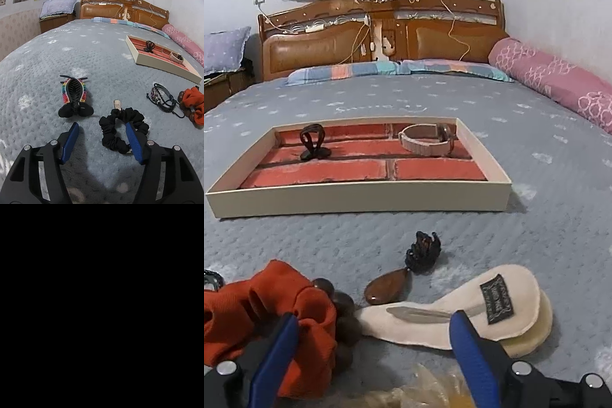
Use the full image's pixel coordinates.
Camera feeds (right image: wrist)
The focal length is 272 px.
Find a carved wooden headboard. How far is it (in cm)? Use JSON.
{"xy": [381, 37], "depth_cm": 143.5}
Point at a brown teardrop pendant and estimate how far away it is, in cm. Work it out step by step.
Location: (388, 288)
Endpoints: (364, 297), (409, 280)
Size in the image = √((409 − 364)² + (297 − 280)²) = 48 px
Real size ≈ 3.6 cm
Depth = focal length × real size ÷ size in the image = 272 × 3.6 ÷ 48 = 20.4 cm
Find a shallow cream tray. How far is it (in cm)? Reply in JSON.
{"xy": [359, 204], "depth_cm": 26.4}
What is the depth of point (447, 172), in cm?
32.5
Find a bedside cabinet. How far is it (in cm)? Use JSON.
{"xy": [204, 94], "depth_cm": 139.5}
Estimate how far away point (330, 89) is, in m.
0.98
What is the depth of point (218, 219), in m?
0.28
